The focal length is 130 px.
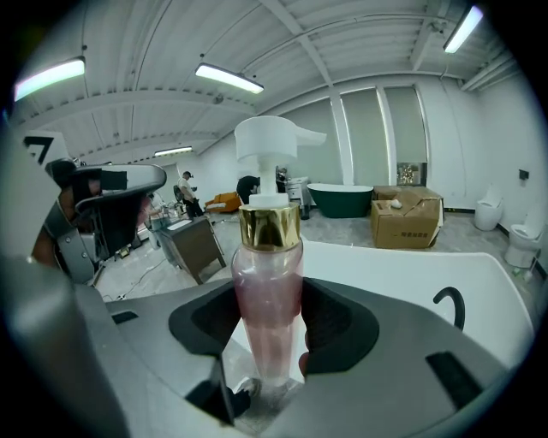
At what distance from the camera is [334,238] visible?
1.807 meters

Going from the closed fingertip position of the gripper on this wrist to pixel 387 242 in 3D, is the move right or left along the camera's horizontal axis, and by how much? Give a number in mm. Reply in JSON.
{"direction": "right", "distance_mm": 1353}

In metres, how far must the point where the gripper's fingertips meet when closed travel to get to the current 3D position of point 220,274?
1.701

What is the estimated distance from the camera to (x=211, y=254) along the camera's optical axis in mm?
1474

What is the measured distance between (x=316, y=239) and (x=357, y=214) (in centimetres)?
99.8

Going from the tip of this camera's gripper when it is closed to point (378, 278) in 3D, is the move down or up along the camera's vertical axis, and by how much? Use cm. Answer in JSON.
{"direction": "down", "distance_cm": 25.7}

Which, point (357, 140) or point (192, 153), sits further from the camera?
point (192, 153)

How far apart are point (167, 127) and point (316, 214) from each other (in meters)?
4.042

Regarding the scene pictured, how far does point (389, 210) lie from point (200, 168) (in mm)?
6140

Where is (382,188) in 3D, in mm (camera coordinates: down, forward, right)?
(-488, 1815, 1831)

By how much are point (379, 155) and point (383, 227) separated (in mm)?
1738

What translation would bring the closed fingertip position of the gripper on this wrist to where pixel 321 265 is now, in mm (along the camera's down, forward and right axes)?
(220, 575, 269)

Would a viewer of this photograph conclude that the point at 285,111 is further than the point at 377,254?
Yes

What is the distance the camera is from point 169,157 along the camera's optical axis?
3845 millimetres

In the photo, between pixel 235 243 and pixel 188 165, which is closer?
pixel 235 243

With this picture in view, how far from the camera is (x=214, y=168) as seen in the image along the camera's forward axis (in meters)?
4.573

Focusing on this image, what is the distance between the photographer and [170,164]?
3.966 meters

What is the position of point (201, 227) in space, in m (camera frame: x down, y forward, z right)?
(0.125, 1.377, -0.844)

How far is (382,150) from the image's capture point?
1921mm

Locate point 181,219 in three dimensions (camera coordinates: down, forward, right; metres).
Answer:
(0.032, 1.615, -1.336)

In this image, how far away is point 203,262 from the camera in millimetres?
1375

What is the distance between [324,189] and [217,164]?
3.949 m

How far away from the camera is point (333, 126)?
7.360 ft

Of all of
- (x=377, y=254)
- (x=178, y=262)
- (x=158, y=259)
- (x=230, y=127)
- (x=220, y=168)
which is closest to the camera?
(x=377, y=254)

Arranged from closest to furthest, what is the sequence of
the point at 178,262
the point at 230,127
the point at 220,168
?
the point at 178,262 < the point at 230,127 < the point at 220,168

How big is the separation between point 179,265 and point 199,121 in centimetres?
332.0

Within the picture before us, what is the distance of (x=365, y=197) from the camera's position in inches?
76.44
